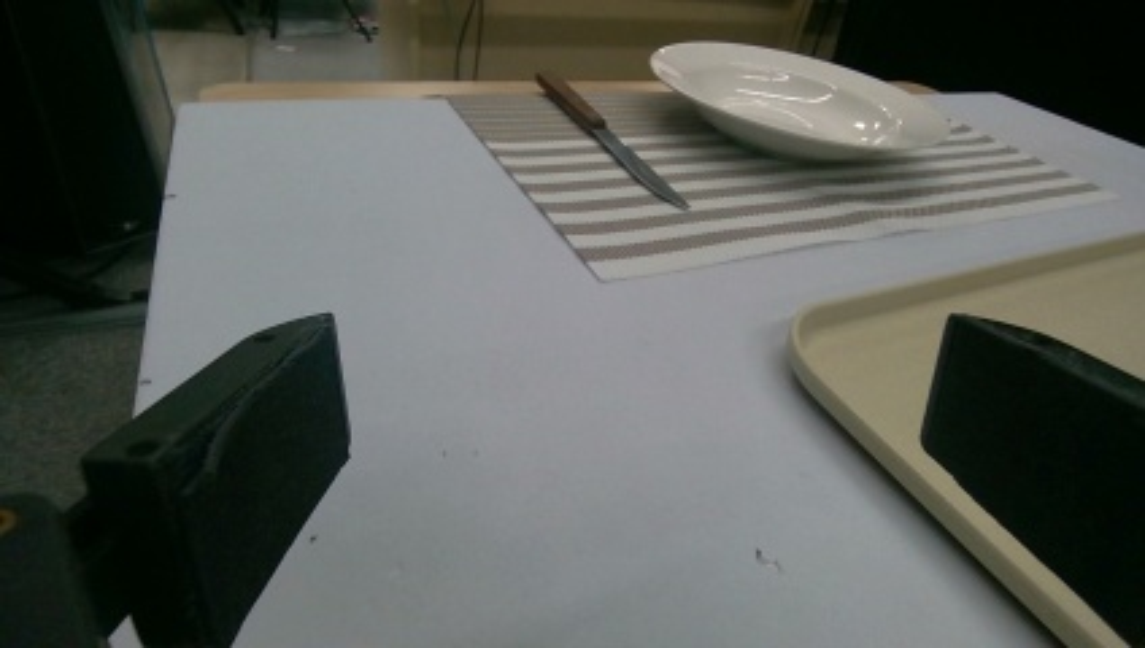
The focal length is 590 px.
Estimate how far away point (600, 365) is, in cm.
21.4
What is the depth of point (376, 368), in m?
0.20
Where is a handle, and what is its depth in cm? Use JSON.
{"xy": [571, 101], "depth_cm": 41.2}
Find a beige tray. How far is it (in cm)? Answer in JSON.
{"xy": [865, 341], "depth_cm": 24.2}
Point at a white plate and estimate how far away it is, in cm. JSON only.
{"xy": [806, 109], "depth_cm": 47.0}
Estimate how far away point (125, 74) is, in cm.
116.2
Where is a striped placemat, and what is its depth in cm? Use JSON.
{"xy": [773, 206], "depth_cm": 34.2}
